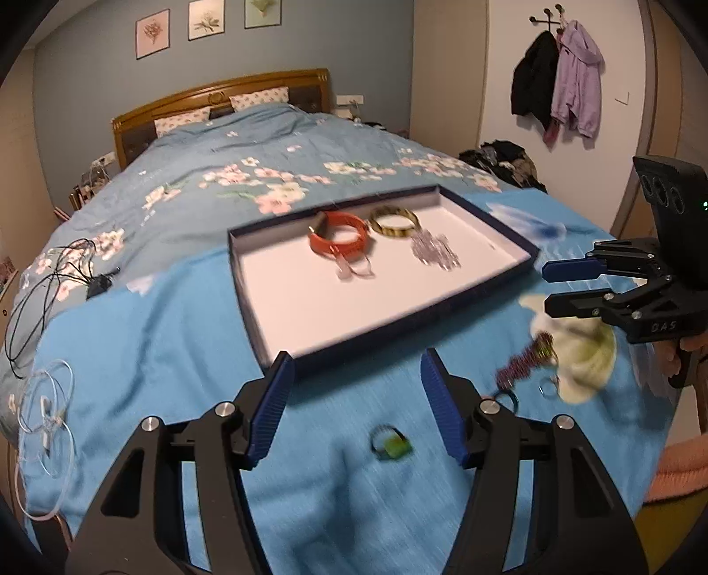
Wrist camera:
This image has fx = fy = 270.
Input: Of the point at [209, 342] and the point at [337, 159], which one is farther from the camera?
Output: the point at [337, 159]
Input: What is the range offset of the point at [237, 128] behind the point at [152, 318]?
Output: 118.7 cm
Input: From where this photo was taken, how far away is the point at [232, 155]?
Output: 84.1 cm
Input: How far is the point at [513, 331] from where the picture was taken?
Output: 20.8 cm
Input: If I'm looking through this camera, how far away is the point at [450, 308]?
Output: 21.3 cm
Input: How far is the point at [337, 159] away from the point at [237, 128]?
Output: 100.5 cm
